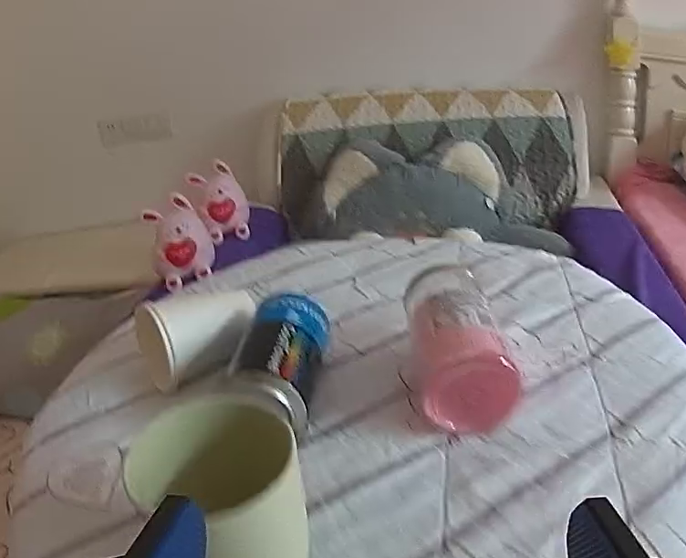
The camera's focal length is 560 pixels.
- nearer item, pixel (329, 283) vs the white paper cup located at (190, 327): The white paper cup located at (190, 327).
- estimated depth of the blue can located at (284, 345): 386 mm.
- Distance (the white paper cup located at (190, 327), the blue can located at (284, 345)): 96 mm.
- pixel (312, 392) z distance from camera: 389 mm.
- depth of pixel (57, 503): 341 mm.
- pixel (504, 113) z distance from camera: 1209 mm.
